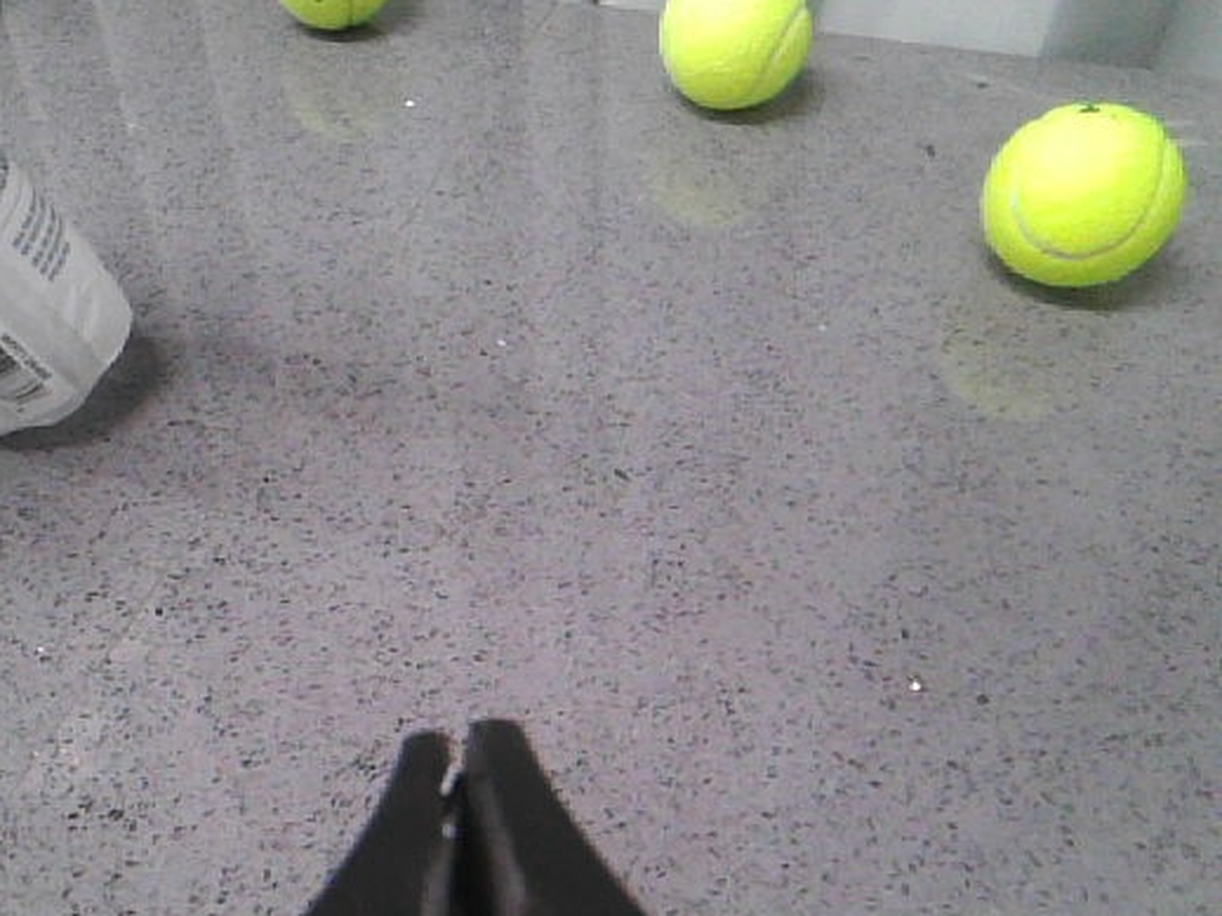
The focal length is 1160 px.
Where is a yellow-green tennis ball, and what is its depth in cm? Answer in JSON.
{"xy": [1084, 194], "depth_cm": 40.8}
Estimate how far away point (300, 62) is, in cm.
59.5
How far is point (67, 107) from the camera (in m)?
0.563
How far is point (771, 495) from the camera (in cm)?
37.3
